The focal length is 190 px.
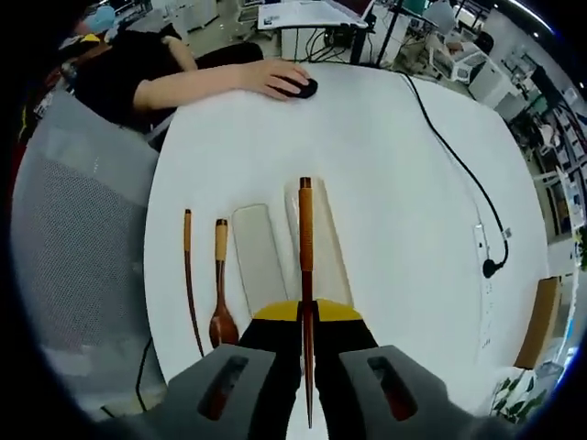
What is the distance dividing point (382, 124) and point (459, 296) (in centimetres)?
33.9

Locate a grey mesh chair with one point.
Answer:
(73, 238)

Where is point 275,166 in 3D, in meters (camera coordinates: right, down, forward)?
(-0.041, -0.070, 0.277)

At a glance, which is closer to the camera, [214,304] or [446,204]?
[214,304]

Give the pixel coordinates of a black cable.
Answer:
(463, 164)

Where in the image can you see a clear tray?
(256, 258)

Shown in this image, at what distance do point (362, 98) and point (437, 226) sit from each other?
0.941 feet

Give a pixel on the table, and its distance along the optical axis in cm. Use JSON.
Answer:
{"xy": [385, 137], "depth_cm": 30.4}

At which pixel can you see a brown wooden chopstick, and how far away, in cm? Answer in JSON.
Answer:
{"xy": [306, 240], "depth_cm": 12.1}

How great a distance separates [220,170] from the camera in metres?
0.27

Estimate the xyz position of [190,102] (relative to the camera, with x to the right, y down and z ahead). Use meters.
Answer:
(-0.252, -0.250, 0.325)

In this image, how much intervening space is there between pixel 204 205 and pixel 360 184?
0.754ft

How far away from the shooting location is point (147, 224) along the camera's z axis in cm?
24.1

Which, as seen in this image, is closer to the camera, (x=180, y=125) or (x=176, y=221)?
(x=176, y=221)

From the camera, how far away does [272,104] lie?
0.32 m

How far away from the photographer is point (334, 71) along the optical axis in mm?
367

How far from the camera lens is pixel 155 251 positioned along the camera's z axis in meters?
0.23

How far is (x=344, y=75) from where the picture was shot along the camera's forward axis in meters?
0.36

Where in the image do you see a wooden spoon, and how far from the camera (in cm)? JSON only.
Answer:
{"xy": [222, 307], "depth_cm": 20.8}

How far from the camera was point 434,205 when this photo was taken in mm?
268

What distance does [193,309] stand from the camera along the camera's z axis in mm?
208

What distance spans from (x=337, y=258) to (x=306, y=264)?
0.362ft

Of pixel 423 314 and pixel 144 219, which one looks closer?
pixel 423 314
